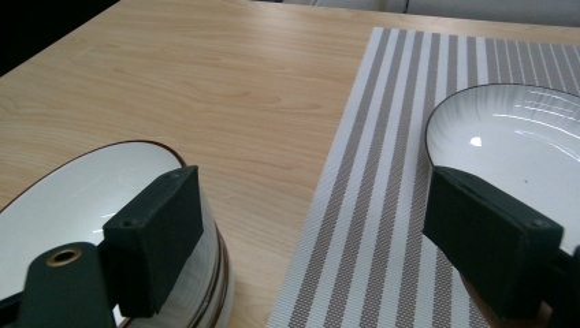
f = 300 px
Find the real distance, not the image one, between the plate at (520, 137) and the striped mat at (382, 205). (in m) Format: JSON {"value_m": 0.155}
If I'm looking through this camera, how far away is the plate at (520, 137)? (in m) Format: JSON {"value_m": 0.281}
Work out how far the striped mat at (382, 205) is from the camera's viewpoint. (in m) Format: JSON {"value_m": 0.256}
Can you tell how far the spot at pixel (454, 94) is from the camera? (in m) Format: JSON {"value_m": 0.287}
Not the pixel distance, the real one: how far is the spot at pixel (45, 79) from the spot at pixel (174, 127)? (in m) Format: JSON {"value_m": 0.254}
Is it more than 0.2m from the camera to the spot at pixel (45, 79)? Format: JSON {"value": true}
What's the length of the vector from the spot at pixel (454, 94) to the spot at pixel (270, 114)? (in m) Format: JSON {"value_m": 0.191}
